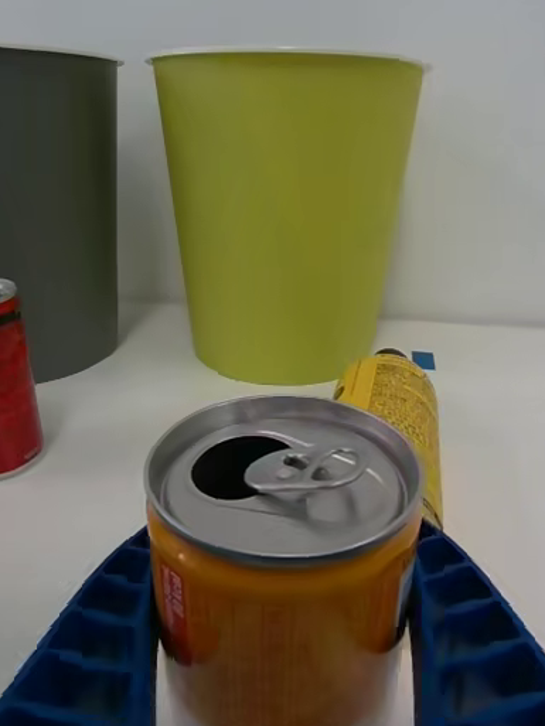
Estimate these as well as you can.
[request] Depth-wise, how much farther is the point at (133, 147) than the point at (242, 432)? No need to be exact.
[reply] 41 centimeters
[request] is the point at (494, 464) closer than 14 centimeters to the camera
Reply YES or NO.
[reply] NO
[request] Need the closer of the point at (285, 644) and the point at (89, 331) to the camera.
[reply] the point at (285, 644)
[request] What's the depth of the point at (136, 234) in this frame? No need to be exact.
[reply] 57 centimeters
